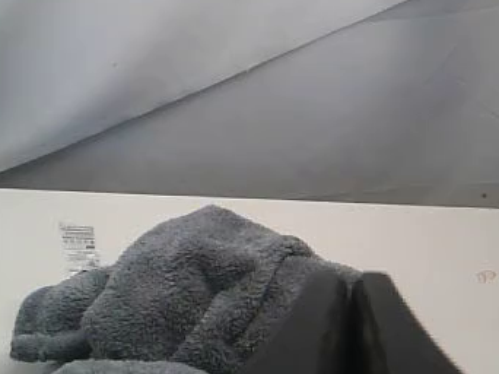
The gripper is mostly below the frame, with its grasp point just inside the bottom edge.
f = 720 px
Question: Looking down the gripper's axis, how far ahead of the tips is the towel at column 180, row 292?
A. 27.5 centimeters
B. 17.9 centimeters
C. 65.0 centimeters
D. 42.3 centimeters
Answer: A. 27.5 centimeters

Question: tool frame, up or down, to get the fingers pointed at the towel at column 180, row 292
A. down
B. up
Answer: A. down

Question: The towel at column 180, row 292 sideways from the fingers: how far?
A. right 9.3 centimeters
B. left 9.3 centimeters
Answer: B. left 9.3 centimeters

